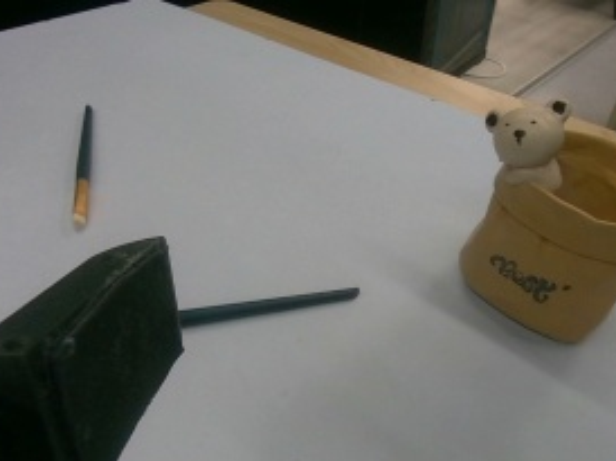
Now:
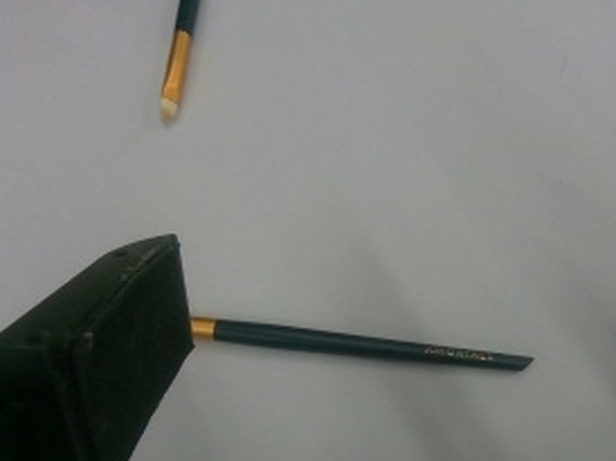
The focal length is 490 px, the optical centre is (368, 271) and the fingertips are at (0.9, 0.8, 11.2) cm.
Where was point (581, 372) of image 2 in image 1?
[392, 289]
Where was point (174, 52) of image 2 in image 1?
[78, 190]
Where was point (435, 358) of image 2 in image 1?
[298, 304]
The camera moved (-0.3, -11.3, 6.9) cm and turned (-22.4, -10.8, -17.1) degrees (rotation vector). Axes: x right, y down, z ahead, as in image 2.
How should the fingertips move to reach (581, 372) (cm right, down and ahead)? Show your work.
Match in image 1: (392, 289)
Lens distortion: small
Without the rotation = (392, 289) rotated by (22.4, 10.8, 17.1) degrees = (514, 112)
Disparity in y = 112 - 372 = -260 px
Pixels from centre = 112 - 271 = -159 px
Depth = (focal length * move down - pixels from centre * move ahead) / disparity = (490 * (-11.3) - (-159) * 6.9) / (-260) = (-5537 - (-1097.1)) / (-260) = -4439.9 / (-260) = 17.1 cm
Right of the camera = (x - centre x) * depth / focal length = (581 - 368) * 17.1 / 490 = 7.4 cm
Down from the camera = (y - centre y) * depth / focal length = (372 - 271) * 17.1 / 490 = 3.5 cm
From the fingertips = (right, down, depth) - fingertips = (7.4, 3.5, 17.1) - (0.9, 0.8, 11.2) = (6.5, 2.7, 5.9) cm
Between the fingers? no
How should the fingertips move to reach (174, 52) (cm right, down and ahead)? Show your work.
Match in image 1: (78, 190)
Lens distortion: small
Without the rotation = (78, 190) rotated by (22.4, 10.8, 17.1) degrees = (219, -94)
Disparity in y = -94 - 52 = -146 px
Pixels from centre = -94 - 271 = -365 px
Depth = (focal length * move down - pixels from centre * move ahead) / disparity = (490 * (-11.3) - (-365) * 6.9) / (-146) = (-5537 - (-2518.5)) / (-146) = -3018.5 / (-146) = 20.7 cm
Right of the camera = (x - centre x) * depth / focal length = (174 - 368) * 20.7 / 490 = -8.2 cm
Down from the camera = (y - centre y) * depth / focal length = (52 - 271) * 20.7 / 490 = -9.3 cm
From the fingertips = (right, down, depth) - fingertips = (-8.2, -9.3, 20.7) - (0.9, 0.8, 11.2) = (-9.1, -10.1, 9.5) cm
Between the fingers? no
